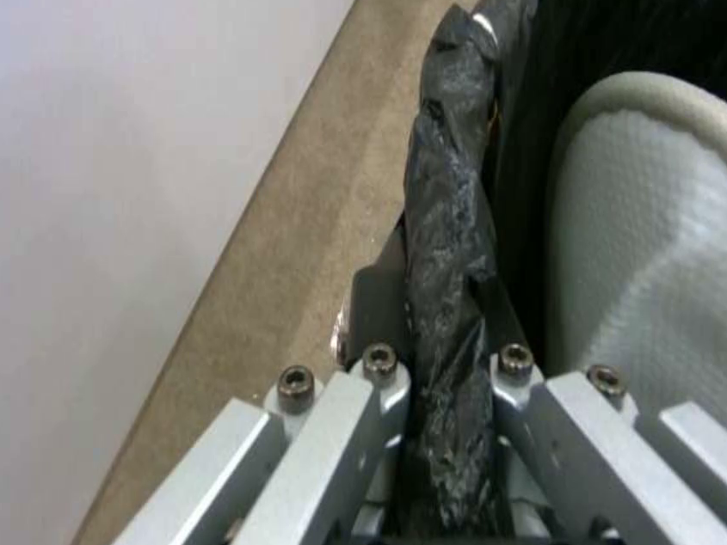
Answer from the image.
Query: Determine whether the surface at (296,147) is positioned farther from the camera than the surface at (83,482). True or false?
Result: true
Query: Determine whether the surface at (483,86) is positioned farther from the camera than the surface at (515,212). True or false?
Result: false
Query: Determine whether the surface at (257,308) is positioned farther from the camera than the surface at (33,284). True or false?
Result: true
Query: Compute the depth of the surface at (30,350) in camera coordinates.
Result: roughly 0.373 metres
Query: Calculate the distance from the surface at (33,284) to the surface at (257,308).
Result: roughly 0.262 metres
